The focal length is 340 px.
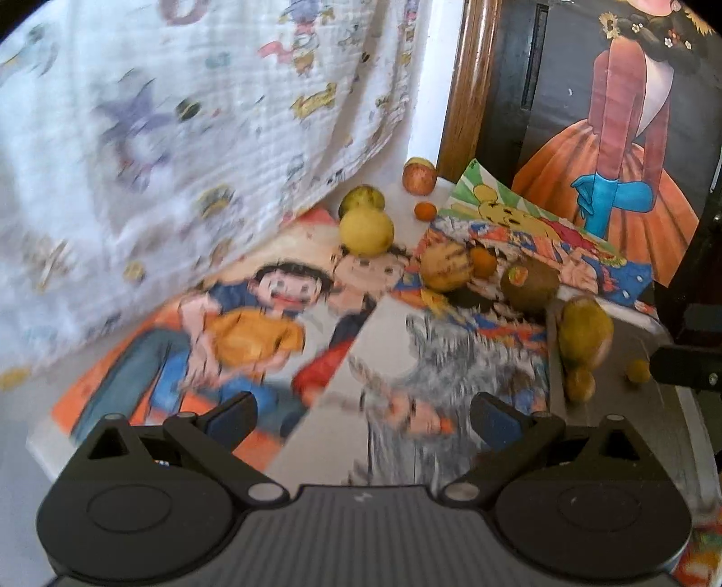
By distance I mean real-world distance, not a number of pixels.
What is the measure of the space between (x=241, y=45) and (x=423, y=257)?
0.25 meters

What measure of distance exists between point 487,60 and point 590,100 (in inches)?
13.53

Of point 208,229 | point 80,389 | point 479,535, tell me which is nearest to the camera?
point 479,535

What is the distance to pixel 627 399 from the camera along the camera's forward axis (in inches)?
9.20

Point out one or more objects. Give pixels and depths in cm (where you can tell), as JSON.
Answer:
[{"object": "yellow lemon", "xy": [366, 228], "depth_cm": 34.2}, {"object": "striped round fruit", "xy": [447, 267], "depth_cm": 30.6}, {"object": "brown kiwi", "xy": [529, 282], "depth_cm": 30.0}, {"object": "green fruit", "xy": [361, 199]}, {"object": "dark painted panel", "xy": [623, 136], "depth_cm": 57.5}, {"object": "apple", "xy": [418, 177], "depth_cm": 56.0}]

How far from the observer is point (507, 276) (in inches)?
12.70

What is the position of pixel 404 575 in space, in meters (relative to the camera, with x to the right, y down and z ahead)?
(0.006, 0.039, 0.039)

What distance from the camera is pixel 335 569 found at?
0.130 ft

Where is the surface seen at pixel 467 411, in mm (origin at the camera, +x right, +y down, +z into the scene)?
(70, 67, 214)

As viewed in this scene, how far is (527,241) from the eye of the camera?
447 millimetres

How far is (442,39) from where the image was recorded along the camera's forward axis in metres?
0.49

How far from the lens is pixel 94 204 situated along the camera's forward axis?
0.434 ft

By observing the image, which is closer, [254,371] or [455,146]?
[254,371]

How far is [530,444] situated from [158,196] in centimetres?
22.3

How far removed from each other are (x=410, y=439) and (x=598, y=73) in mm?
941

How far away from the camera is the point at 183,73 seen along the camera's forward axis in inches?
5.57

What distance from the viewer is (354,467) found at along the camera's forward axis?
0.17 meters

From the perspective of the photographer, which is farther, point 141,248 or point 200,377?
point 200,377
